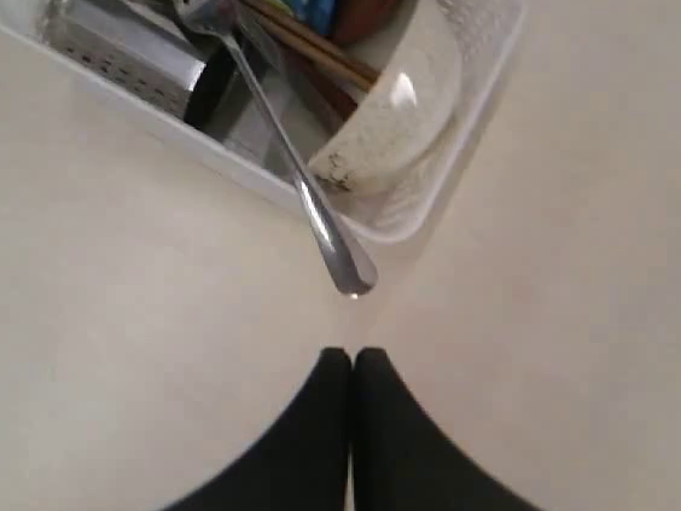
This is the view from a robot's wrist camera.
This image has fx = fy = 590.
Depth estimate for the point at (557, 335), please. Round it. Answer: The depth is 36 cm.
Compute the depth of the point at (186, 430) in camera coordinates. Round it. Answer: Roughly 33 cm.
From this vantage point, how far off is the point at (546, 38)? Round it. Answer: Maybe 38 cm.
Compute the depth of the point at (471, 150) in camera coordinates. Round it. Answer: The camera is 37 cm from the point at (471, 150).
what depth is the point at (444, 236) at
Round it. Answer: I'd say 36 cm.
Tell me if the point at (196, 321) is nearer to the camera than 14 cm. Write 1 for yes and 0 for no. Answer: 0
